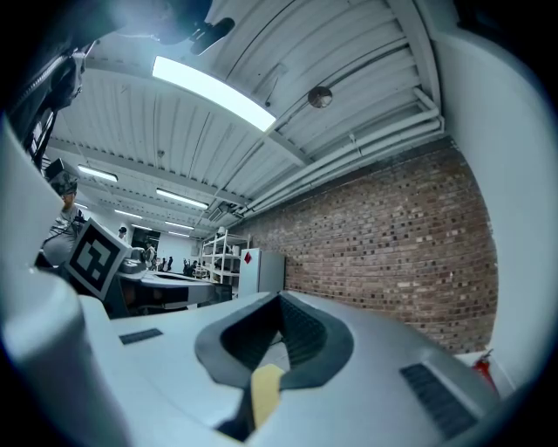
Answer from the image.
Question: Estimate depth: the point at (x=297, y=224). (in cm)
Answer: 212.5

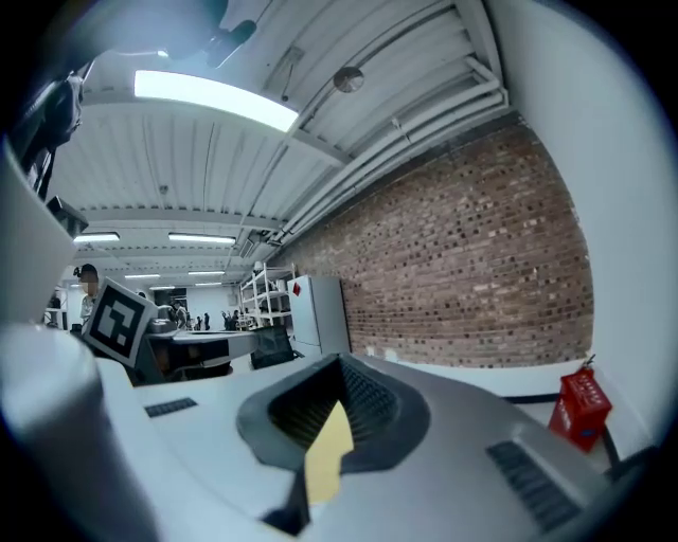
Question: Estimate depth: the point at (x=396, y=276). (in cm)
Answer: 164.8

